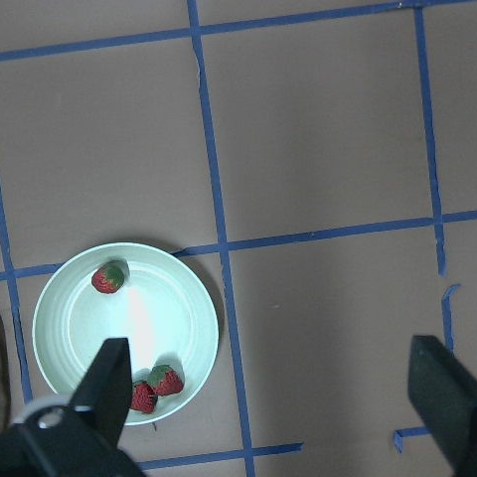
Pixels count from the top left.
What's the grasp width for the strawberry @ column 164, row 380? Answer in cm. 2.8
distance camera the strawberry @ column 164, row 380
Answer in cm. 49.0
